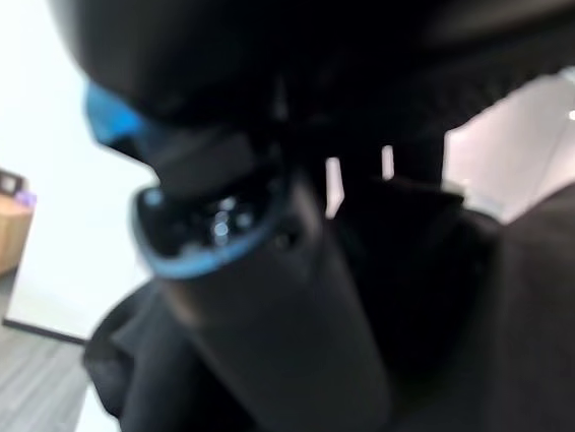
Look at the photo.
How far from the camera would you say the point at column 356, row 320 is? That's 0.076 metres.
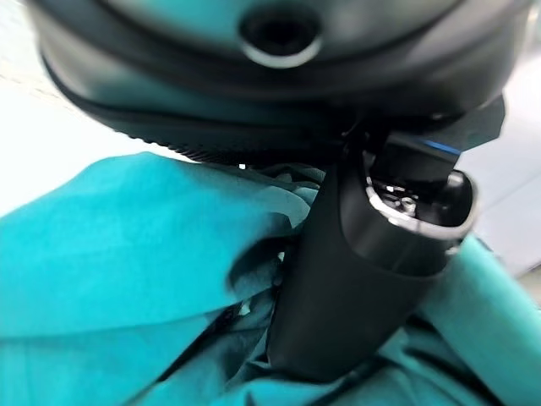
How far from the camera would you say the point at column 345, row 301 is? That's 0.072 metres.
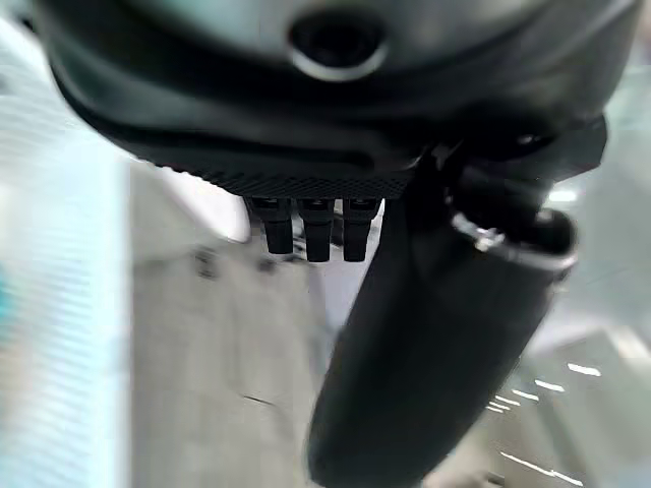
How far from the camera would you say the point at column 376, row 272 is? That's 0.080 metres.
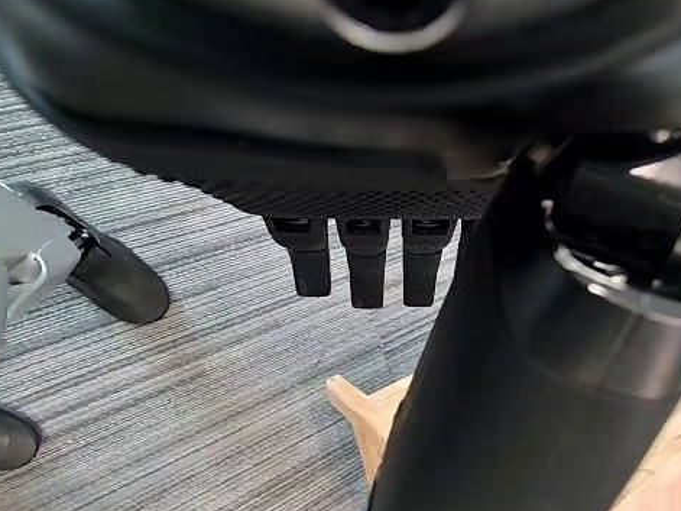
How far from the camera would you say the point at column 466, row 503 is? That's 0.073 metres.
